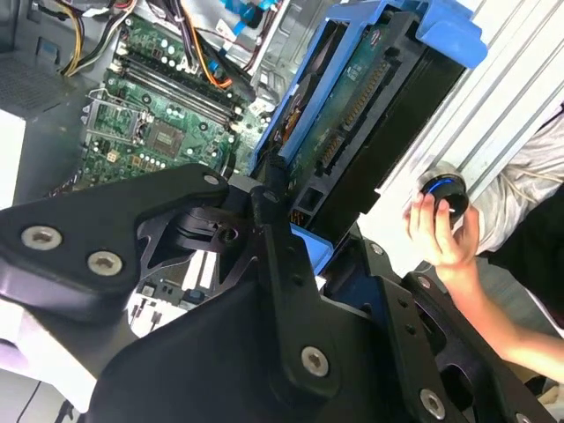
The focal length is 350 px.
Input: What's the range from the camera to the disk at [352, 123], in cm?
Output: Looks like 11 cm.
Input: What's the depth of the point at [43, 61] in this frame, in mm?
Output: Maybe 407 mm.
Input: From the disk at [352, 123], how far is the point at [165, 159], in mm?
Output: Around 399 mm, point to point.
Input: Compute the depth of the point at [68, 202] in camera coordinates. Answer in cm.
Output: Its depth is about 7 cm.
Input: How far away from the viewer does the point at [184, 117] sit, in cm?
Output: About 44 cm.
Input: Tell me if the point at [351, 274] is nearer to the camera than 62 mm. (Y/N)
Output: N.
